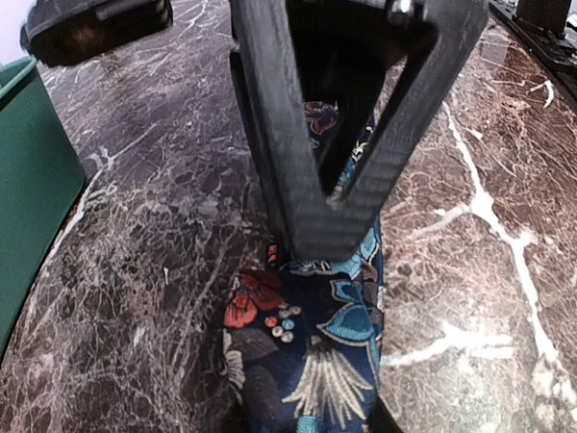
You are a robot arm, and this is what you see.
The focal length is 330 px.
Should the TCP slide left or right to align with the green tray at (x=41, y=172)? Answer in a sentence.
For alignment with the green tray, the direction of travel is left.
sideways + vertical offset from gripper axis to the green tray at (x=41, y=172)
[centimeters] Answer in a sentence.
It's 13.6cm to the left and 4.7cm up in the gripper's frame.
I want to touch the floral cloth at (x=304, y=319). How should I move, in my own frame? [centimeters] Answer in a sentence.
To bring the fingertips to the floral cloth, the gripper must move 0.1cm to the left, 3.3cm up and 0.7cm back.
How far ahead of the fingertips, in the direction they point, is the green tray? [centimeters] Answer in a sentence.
Along the gripper's pointing direction, the green tray lies ahead of the fingertips by 6.6cm.
